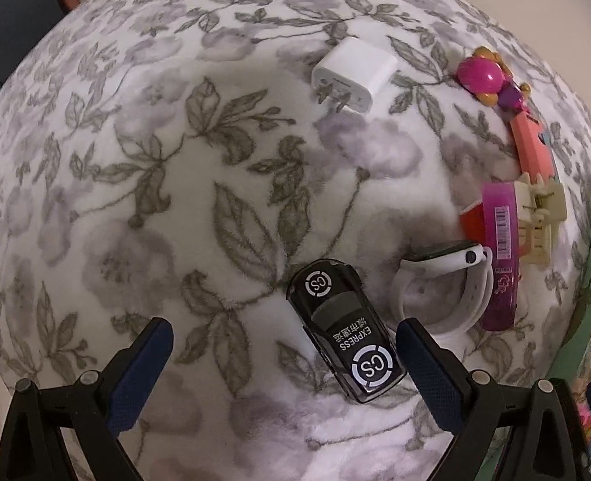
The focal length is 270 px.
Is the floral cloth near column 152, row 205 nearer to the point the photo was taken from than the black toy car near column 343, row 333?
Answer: No
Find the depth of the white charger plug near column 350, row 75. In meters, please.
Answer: 0.134m
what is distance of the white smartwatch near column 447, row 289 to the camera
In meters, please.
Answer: 0.133m
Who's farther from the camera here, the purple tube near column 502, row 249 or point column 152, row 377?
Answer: The purple tube near column 502, row 249
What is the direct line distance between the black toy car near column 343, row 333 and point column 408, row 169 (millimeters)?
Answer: 102mm
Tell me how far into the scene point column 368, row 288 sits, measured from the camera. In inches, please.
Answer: 5.3in
